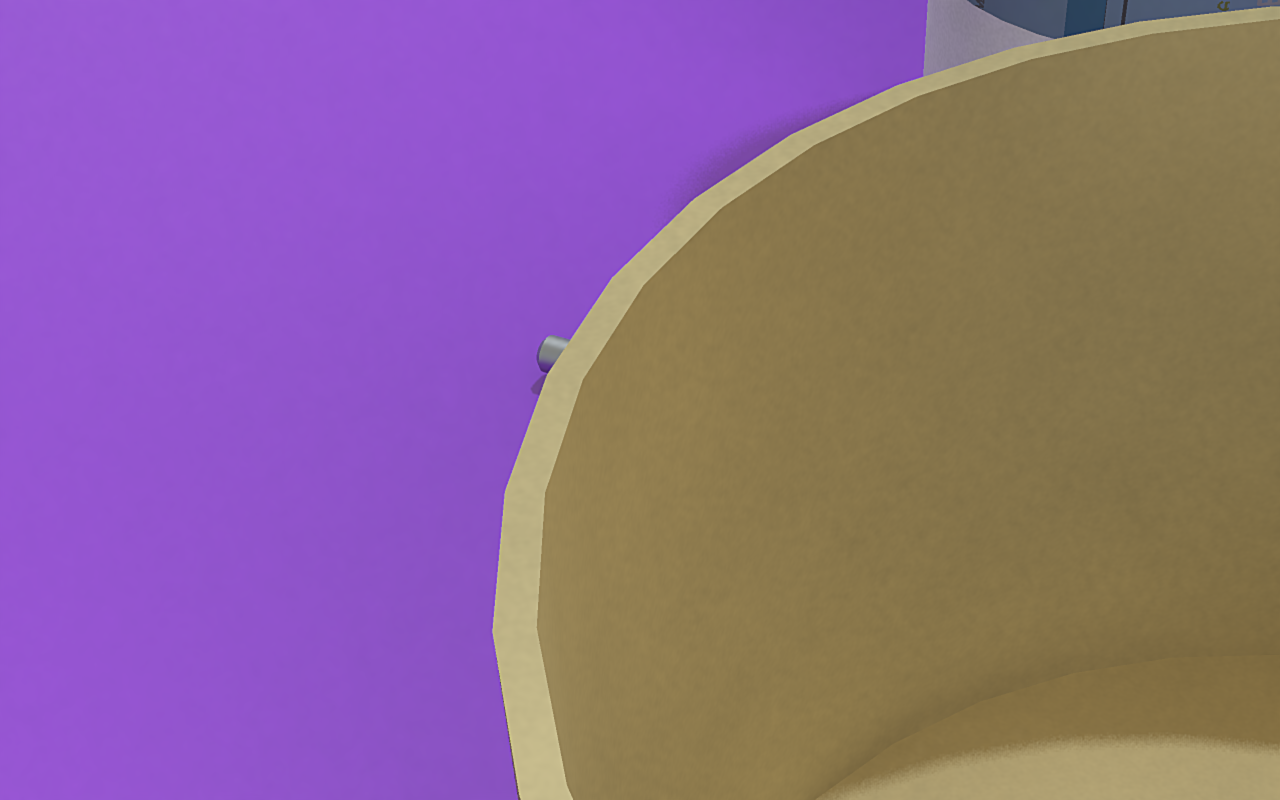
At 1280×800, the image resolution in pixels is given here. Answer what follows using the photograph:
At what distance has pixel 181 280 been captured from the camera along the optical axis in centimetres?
34.0

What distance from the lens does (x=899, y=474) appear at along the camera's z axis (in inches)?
8.38

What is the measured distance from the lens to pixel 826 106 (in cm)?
38.4

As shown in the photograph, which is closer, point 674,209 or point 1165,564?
point 1165,564

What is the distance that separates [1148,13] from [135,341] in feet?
0.588

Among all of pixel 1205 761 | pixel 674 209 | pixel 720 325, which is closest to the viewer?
pixel 720 325

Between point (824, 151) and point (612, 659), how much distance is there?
0.053 metres

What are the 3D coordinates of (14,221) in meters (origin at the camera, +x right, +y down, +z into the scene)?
(-0.120, -0.034, 0.358)

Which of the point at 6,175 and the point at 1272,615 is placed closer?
the point at 1272,615

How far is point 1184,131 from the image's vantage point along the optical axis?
202 mm

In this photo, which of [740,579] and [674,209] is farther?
[674,209]

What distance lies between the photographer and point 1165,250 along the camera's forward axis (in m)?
0.211

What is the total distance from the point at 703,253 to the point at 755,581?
4.5 cm

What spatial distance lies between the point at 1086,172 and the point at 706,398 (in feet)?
0.177

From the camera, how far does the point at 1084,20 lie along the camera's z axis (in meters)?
0.311

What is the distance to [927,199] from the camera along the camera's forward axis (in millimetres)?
194

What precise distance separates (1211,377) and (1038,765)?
53 millimetres

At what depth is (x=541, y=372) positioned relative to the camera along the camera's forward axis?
31.3cm

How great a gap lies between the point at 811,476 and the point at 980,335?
26 millimetres

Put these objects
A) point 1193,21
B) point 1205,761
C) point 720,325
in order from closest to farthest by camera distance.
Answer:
point 720,325 → point 1193,21 → point 1205,761

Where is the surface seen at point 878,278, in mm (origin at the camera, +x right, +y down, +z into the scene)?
(25, -13, 194)

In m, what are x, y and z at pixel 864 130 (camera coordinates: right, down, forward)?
(0.022, -0.026, 0.183)

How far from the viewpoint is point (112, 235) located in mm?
353
